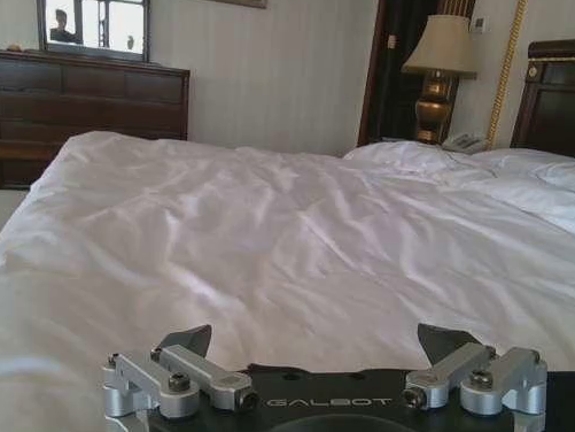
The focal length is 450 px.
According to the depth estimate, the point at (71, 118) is 285 cm from the camera.
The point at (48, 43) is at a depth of 307 cm.
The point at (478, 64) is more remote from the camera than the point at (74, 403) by 243 cm.
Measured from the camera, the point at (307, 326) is 47 cm away.
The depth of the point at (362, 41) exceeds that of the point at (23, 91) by 111 cm.
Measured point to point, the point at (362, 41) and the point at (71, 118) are 236 cm apart.
